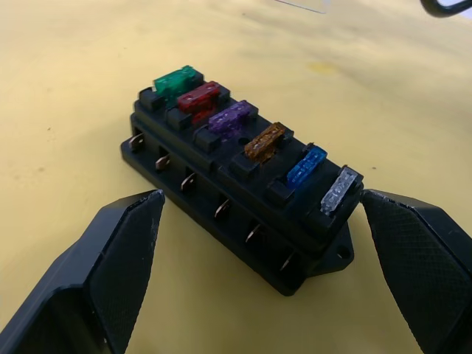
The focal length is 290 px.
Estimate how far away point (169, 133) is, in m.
0.114
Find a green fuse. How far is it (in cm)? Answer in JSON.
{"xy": [174, 84], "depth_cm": 12.2}
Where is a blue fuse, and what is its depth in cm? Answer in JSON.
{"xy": [299, 173], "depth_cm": 10.1}
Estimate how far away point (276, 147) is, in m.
0.112
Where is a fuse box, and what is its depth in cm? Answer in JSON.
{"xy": [264, 191], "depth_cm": 9.9}
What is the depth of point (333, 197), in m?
0.093
